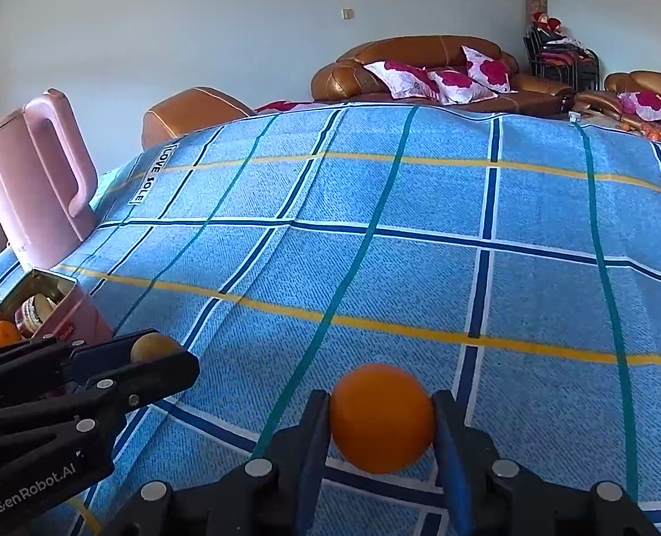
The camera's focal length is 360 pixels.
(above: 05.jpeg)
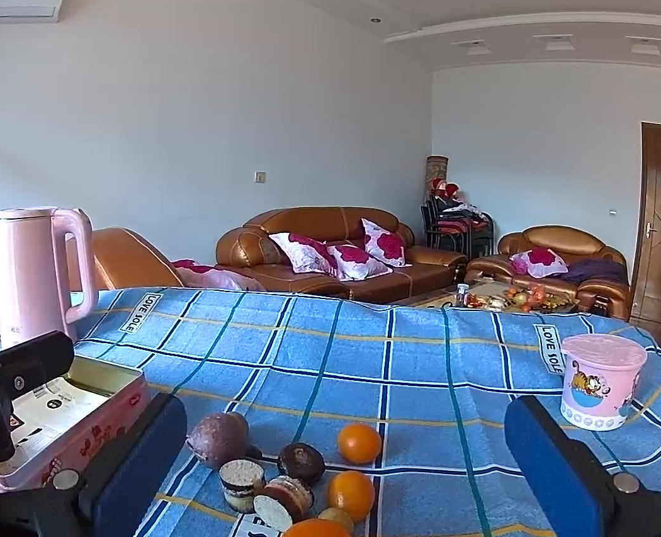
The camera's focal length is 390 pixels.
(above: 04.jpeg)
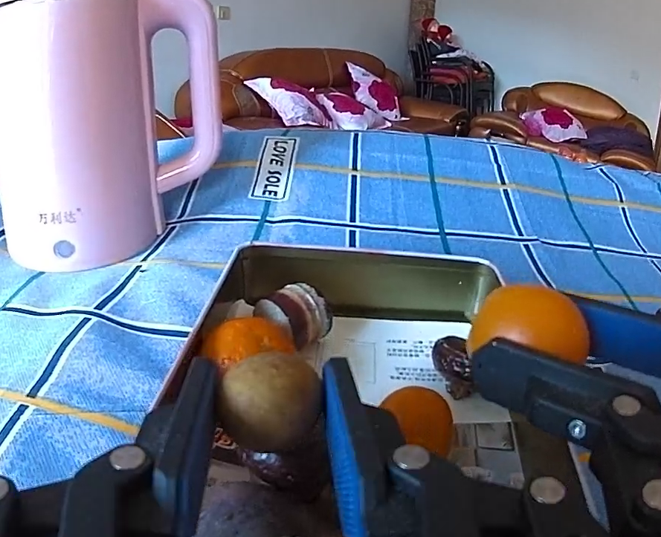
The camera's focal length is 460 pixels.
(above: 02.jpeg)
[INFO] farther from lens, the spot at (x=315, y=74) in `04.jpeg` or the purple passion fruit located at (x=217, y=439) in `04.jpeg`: the spot at (x=315, y=74) in `04.jpeg`
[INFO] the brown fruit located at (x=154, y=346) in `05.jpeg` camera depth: 0.15 m
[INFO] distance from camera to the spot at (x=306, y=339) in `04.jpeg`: 0.51 m
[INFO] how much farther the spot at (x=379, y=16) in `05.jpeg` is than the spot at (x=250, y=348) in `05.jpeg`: 2.09 m
